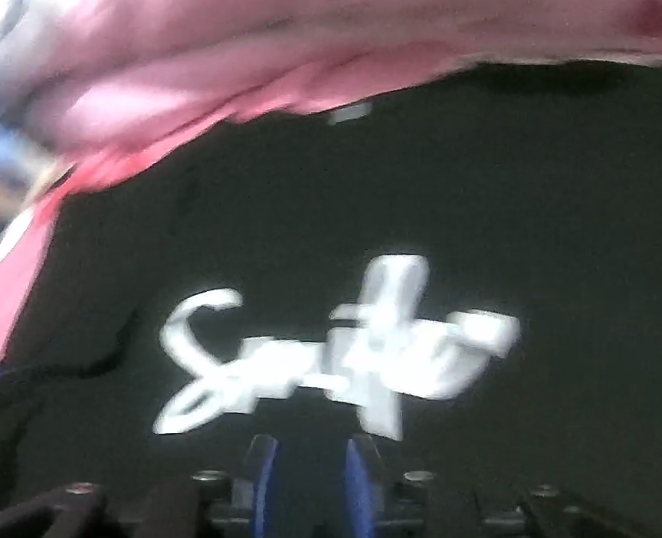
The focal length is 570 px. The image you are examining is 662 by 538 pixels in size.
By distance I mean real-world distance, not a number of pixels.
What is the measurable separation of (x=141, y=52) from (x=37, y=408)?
30.0 cm

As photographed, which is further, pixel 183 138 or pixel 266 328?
pixel 183 138

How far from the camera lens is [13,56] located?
1.432 feet

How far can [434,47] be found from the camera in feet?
1.31

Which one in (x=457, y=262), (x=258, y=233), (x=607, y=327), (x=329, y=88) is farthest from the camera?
(x=329, y=88)

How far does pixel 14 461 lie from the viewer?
26.6 cm

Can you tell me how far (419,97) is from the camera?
0.36 metres

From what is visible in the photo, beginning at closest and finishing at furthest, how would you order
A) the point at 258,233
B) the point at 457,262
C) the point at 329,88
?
the point at 457,262, the point at 258,233, the point at 329,88

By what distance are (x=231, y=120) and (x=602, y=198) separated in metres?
0.31

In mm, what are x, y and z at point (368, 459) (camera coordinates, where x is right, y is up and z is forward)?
(8, -38, 111)

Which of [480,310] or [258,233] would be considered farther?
[258,233]

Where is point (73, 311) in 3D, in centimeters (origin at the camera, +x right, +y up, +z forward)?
(-17.0, -2.5, 34.9)

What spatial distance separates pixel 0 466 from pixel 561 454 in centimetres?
28.4

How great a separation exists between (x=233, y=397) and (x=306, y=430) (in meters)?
0.04

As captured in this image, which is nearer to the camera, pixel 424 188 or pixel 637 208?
pixel 637 208

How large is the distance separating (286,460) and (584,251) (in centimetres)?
14.7

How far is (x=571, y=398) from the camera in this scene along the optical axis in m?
0.18

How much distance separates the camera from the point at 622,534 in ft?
0.23

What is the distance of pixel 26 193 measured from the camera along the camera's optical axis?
50.5 cm

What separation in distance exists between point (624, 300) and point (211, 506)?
0.568ft

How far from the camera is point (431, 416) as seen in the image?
0.20m

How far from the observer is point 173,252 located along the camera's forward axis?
34.8cm

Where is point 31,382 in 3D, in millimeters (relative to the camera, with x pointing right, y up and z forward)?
(-183, -65, 309)
